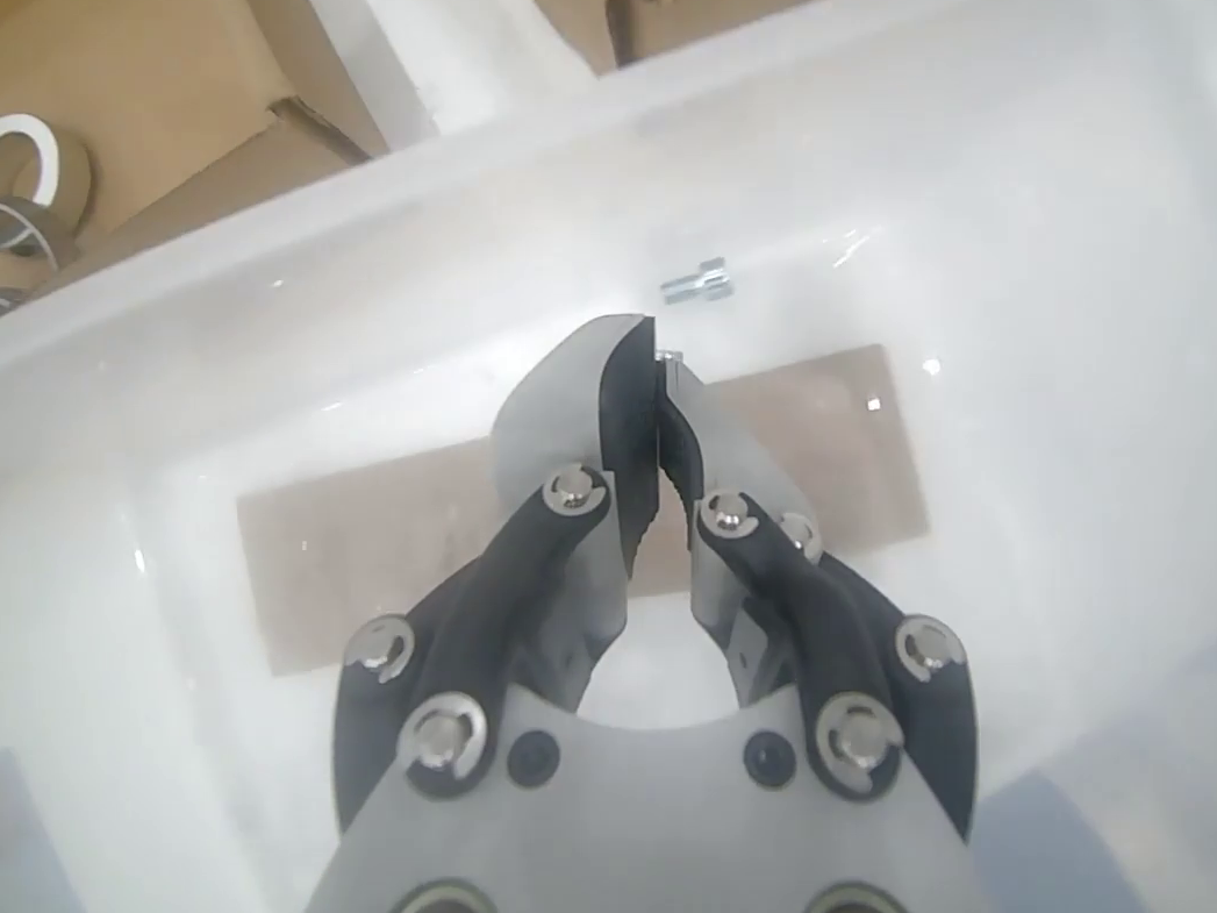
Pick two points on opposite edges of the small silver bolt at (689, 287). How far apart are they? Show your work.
Physical span ≈ 2.3 cm
Endpoints: (663, 296), (729, 274)
Span in the image = √((729 - 663)² + (296 - 274)²) = 70 px
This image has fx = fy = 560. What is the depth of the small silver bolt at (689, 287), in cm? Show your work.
Distance = focal length × physical span / span in the image = 560 × 2.3 / 70 = 18.4 cm
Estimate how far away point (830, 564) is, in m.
0.085
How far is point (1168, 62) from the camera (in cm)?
18.5
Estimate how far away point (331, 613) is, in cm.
17.6
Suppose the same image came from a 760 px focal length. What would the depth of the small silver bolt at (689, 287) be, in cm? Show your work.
Distance = focal length × physical span / span in the image = 760 × 2.3 / 70 = 25.0 cm
